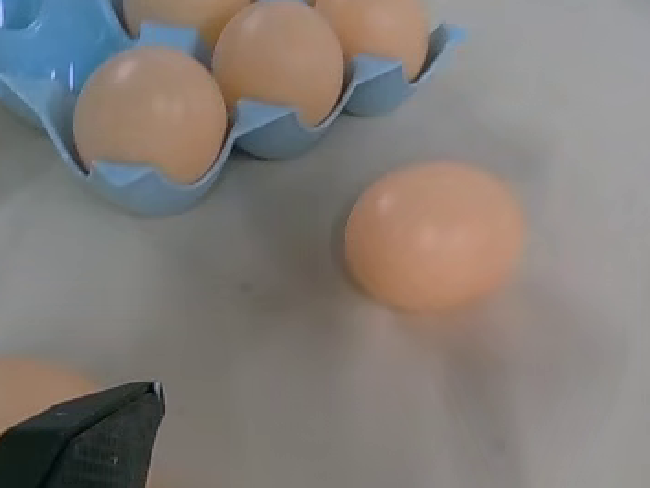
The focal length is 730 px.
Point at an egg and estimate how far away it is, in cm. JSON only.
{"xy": [437, 228], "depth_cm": 18.1}
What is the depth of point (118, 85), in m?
0.19
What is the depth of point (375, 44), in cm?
23.9
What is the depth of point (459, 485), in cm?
17.5
